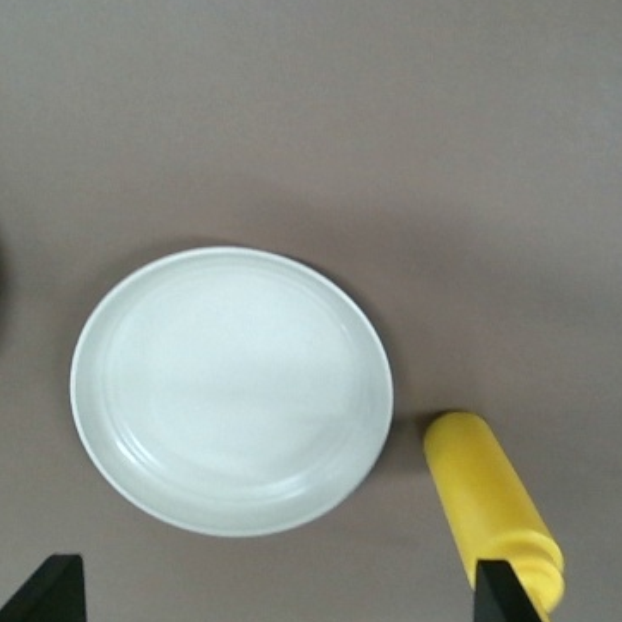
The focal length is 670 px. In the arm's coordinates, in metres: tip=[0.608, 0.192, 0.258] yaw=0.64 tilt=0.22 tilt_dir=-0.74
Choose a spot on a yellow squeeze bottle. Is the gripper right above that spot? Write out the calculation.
Yellow squeeze bottle: at (497, 511)
Spot straight below the gripper: (289, 293)
Gap right in the image ≈ 0.107 m
Gap up in the image ≈ -0.094 m
Image right, in the arm's axes = (cos(yaw), sin(yaw)) = (cos(0.64), sin(0.64)) = (0.802, 0.597)
Image up, in the arm's axes = (-sin(yaw), cos(yaw)) = (-0.597, 0.802)
Move = gap right × image right + gap up × image up = 0.107 × (0.802, 0.597) + (-0.094) × (-0.597, 0.802) = (0.142, -0.012) m
Goal = tip + move = (0.608, 0.192) + (0.142, -0.012) = (0.750, 0.180) m
Length of the move = √(0.142² + (-0.012)²) = 0.143 m
Lined up (within 0.02 m)? 0.143 ≥ 0.02, so no
